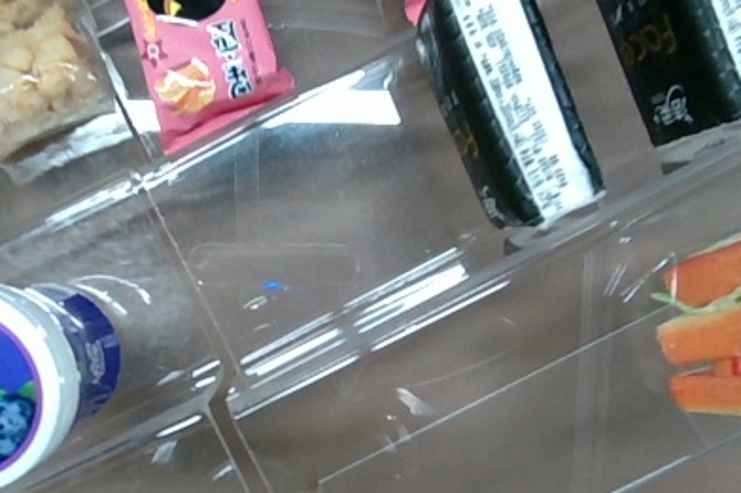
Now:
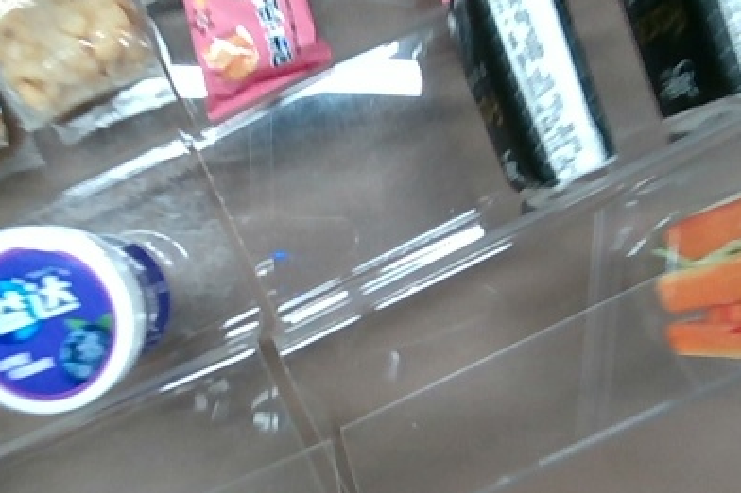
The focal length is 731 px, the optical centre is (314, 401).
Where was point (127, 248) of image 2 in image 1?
[68, 300]
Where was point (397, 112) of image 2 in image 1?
[366, 144]
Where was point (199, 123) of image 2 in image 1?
[155, 160]
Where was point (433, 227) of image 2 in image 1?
[409, 268]
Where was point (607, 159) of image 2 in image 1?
[595, 194]
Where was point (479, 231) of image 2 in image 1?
[459, 273]
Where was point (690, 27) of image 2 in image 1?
[682, 48]
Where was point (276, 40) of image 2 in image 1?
[234, 70]
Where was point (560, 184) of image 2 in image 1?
[544, 222]
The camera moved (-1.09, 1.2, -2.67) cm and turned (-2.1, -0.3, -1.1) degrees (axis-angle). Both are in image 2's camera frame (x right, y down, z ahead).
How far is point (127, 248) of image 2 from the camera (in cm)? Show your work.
In image 1: (68, 300)
Lens distortion: small
With the camera's turn undone = (68, 300) rotated by (2.1, 0.3, 1.1) degrees = (73, 268)
Shift in x = 73 − 127 = -54 px
Pixels from centre = 73 − 314 = -241 px
Depth = (focal length × move right − pixels from centre × move ahead) / shift = (731 × (-1.09) − (-241) × (-2.67)) / (-54) = (-796.79 − 643.47) / (-54) = -1440.26 / (-54) = 26.7 cm
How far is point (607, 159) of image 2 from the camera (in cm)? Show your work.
In image 1: (595, 194)
Lens distortion: small
With the camera's turn undone = (595, 194) rotated by (2.1, 0.3, 1.1) degrees = (607, 170)
Shift in y = 170 − 159 = 11 px
Pixels from centre = 170 − 401 = -231 px
Depth = (focal length × move down − pixels from centre × move ahead) / shift = (731 × 1.2 − (-231) × (-2.67)) / 11 = (877.2 − 616.77) / 11 = 260.43 / 11 = 23.7 cm
